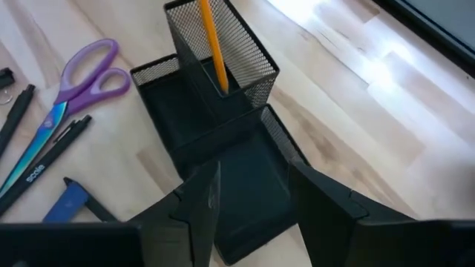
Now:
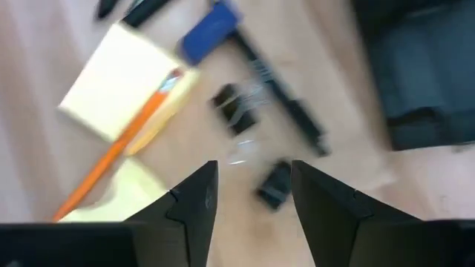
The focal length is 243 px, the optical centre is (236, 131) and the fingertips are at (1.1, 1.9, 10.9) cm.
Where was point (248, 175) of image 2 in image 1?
out of view
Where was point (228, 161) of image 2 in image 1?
out of view
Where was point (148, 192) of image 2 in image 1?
out of view
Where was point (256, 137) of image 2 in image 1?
out of view
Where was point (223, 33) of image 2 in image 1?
[80, 201]
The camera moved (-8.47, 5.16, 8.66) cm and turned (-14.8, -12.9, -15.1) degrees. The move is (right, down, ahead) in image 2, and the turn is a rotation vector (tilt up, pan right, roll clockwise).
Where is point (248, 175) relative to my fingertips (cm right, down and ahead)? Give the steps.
In image 1: out of view, so can't triangulate
Depth ≈ 16.8 cm
Right of the camera = (x - centre x) · depth / focal length = (248 - 236) · 16.8 / 243 = 0.8 cm
Down from the camera = (y - centre y) · depth / focal length = (175 - 131) · 16.8 / 243 = 3.0 cm
Offset = (right, down, depth) - fingertips = (0.8, 3.0, 16.8) - (1.1, 1.9, 10.9) = (-0.3, 1.1, 5.9) cm
Between the fingers? no
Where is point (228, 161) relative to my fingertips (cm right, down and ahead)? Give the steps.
In image 1: out of view, so can't triangulate
Depth ≈ 17.0 cm
Right of the camera = (x - centre x) · depth / focal length = (228 - 236) · 17.0 / 243 = -0.6 cm
Down from the camera = (y - centre y) · depth / focal length = (161 - 131) · 17.0 / 243 = 2.1 cm
Offset = (right, down, depth) - fingertips = (-0.6, 2.1, 17.0) - (1.1, 1.9, 10.9) = (-1.7, 0.2, 6.1) cm
Between the fingers? no
